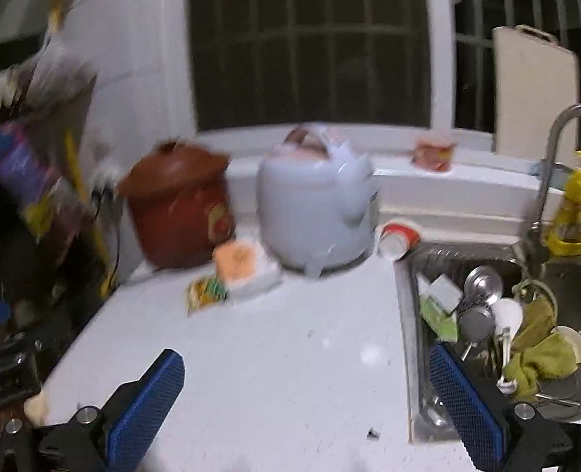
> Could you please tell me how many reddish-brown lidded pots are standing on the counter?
Just one.
> How far apart are the spot at (x=49, y=342) and the wrapper seen at (x=204, y=293) in real space, point to point, in inches? Tell me briefly.
Close to 23.6 inches.
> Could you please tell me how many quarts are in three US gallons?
There are 12 quarts in three US gallons.
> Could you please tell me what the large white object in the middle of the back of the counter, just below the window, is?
It looks like a white rice cooker or similar electric cooker with a handle on top.
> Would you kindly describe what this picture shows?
It shows a white kitchen counter beneath a dark window, with a brown lidded pot, a white cooker and some small packets on it, a sink holding utensils and cloths on the right, and blue-padded gripper fingers at the bottom.
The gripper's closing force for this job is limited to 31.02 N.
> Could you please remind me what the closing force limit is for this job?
The closing force limit is 31.02 N.
> Looking at this photo, what's the depth of the wrapper seen at (x=204, y=293), in inches? Tell me briefly.
Somewhere near 18.5 inches.
> Where along the depth axis is the spot at (x=137, y=265), counting from the camera, in inches? Tell me briefly.
Roughly 34.4 inches from the viewpoint.
